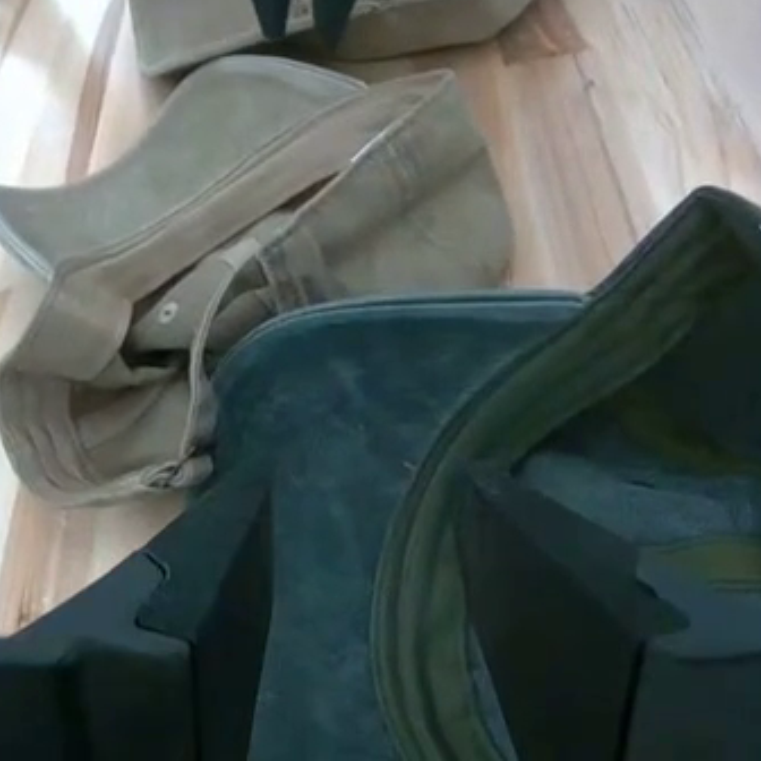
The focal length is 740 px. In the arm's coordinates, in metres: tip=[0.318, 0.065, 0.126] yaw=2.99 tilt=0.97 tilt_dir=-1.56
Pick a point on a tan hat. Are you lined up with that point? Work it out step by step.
Tan hat: pixel (288, 152)
Going straight down, the gripper lands at: (437, 668)
Error right in the picture ≈ -0.042 m
Error up in the picture ≈ 0.217 m
Picture right, in the arm's axes = (cos(yaw), sin(yaw)) = (cos(2.99), sin(2.99)) = (-0.989, 0.151)
Picture up, in the arm's axes = (-sin(yaw), cos(yaw)) = (-0.151, -0.989)
Move = error right × picture right + error up × picture up = -0.042 × (-0.989, 0.151) + 0.217 × (-0.151, -0.989) = (0.009, -0.221) m
New position = tip + move = (0.318, 0.065) + (0.009, -0.221) = (0.327, -0.156) m
Distance to move = √(0.009² + (-0.221)²) = 0.221 m
Lined up (within 0.02 m)? 0.221 ≥ 0.02, so no
